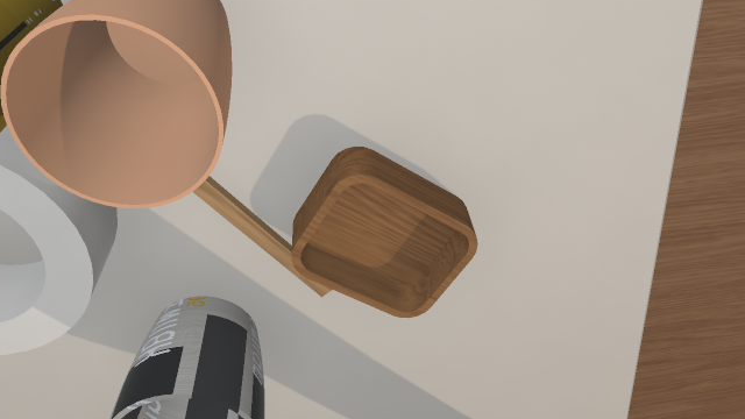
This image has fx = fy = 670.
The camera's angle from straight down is 32°.
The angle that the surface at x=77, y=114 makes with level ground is 86°.
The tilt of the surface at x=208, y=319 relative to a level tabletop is 82°.
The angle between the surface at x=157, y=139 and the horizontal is 86°.
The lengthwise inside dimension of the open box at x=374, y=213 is 3.0in.
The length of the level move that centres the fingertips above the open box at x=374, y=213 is 4.6in.
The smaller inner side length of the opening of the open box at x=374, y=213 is 2.3in.
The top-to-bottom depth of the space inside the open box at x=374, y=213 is 1.0in.
